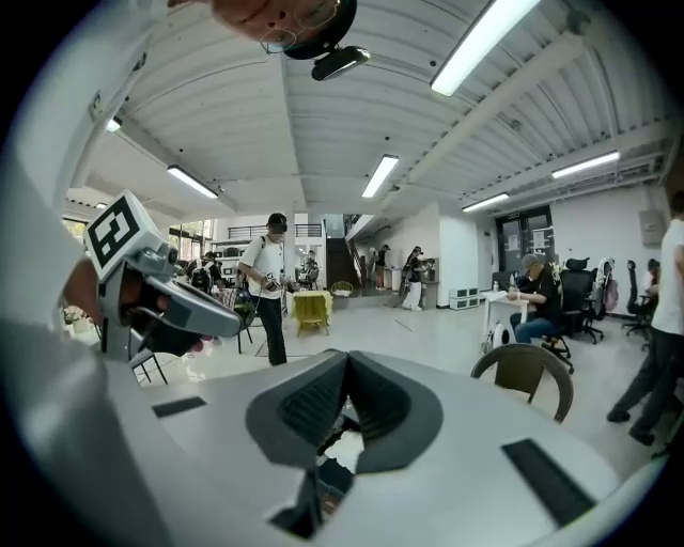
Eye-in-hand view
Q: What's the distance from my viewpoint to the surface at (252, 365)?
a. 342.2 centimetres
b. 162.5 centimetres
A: b
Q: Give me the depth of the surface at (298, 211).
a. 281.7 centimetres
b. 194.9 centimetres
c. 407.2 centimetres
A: c
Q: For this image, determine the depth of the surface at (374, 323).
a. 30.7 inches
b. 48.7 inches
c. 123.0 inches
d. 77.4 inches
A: c
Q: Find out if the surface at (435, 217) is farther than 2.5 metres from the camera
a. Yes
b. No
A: a
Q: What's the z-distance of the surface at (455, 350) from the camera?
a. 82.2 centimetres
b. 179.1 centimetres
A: b
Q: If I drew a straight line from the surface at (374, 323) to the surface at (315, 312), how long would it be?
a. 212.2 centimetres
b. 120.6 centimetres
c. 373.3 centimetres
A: b
